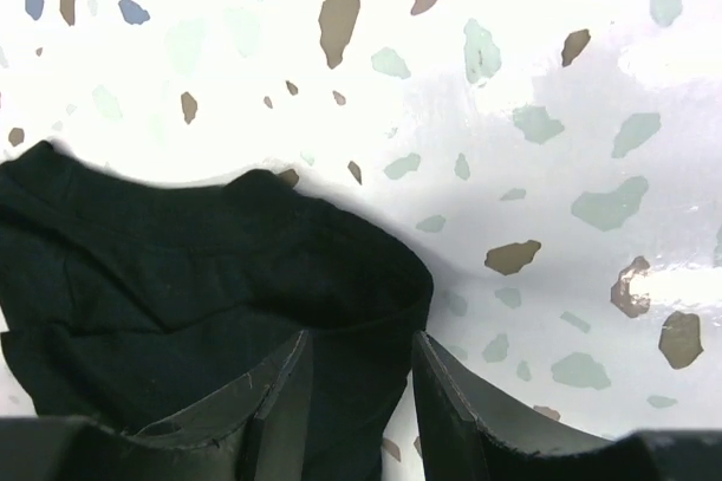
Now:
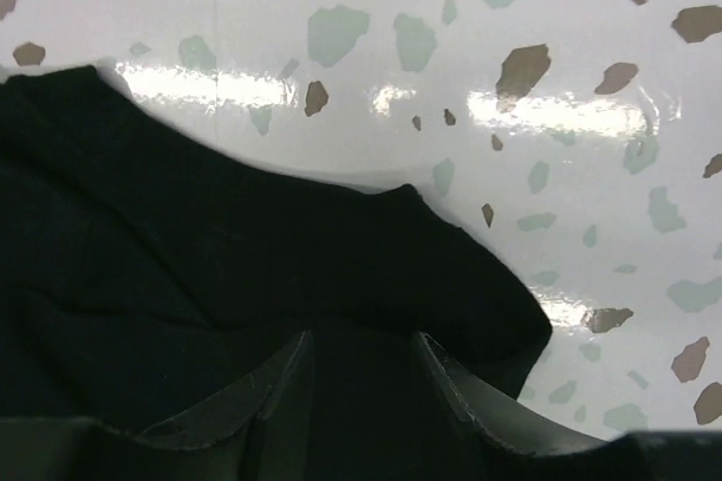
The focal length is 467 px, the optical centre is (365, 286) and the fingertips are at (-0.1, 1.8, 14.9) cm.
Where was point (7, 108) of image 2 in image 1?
out of view
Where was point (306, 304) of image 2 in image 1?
[231, 298]
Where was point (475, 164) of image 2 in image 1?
[327, 125]
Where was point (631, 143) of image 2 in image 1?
[468, 54]
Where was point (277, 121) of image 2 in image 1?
[168, 137]
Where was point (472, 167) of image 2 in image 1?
[325, 128]
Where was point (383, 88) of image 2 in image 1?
[232, 79]
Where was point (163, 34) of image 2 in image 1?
[81, 92]
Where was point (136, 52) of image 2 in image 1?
[70, 112]
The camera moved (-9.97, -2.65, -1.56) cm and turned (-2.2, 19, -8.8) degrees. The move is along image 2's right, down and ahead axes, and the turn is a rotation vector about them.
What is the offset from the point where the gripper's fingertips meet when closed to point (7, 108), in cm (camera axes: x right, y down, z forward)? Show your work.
Same point in image 1: out of view, so can't triangulate
Estimated depth ≈ 18.0 cm
Right of the camera ≈ -14.0 cm
Down from the camera ≈ -7.0 cm
From the fingertips = (right, down, depth) − fingertips = (-14.0, -7.0, 18.0) − (-0.1, 1.8, 14.9) = (-13.9, -8.8, 3.1) cm
Between the fingers? no
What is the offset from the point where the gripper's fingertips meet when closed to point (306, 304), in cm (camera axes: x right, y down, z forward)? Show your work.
Same point in image 1: (231, 298)
Lens distortion: small
Corrected for the turn = (231, 298) rotated by (2.2, -19, 8.8) degrees = (40, 243)
Shift in x = 40 − 306 = -266 px
Pixels from centre = 40 − 365 = -325 px
Depth = (focal length × move right − pixels from centre × move ahead) ÷ shift = (467 × (-9.97) − (-325) × (-1.56)) ÷ (-266) = (-4655.99 − 507) ÷ (-266) = -5162.99 ÷ (-266) = 19.4 cm
Right of the camera = (x − centre x) × depth ÷ focal length = (306 − 365) × 19.4 ÷ 467 = -2.5 cm
Down from the camera = (y − centre y) × depth ÷ focal length = (304 − 286) × 19.4 ÷ 467 = 0.7 cm
From the fingertips = (right, down, depth) − fingertips = (-2.5, 0.7, 19.4) − (-0.1, 1.8, 14.9) = (-2.4, -1.1, 4.5) cm
Between the fingers? no
